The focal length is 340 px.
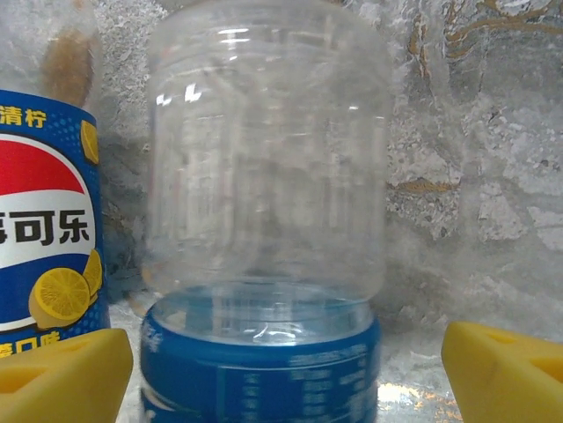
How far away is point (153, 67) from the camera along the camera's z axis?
5.43 inches

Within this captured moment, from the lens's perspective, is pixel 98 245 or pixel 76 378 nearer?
pixel 76 378

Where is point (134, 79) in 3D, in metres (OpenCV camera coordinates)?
(-0.061, -0.054, 0.140)

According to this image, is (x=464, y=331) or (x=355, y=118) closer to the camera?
(x=464, y=331)

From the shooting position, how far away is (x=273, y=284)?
5.07 inches

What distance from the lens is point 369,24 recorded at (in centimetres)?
12.2

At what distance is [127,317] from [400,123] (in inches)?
5.14

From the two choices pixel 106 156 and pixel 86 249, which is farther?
pixel 106 156

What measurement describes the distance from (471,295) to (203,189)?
104mm

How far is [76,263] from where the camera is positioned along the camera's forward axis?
4.18 inches

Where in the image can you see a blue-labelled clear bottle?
(263, 220)

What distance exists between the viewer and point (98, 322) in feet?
0.372

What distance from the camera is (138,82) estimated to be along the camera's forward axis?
0.457 ft

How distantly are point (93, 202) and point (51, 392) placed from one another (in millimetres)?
67

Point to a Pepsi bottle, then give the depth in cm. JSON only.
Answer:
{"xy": [44, 229], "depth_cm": 9.9}

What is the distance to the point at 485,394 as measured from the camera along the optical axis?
0.249 feet

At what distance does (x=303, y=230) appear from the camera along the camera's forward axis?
0.417ft

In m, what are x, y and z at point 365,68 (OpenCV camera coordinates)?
(0.030, -0.051, 0.123)

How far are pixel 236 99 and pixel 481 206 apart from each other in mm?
96
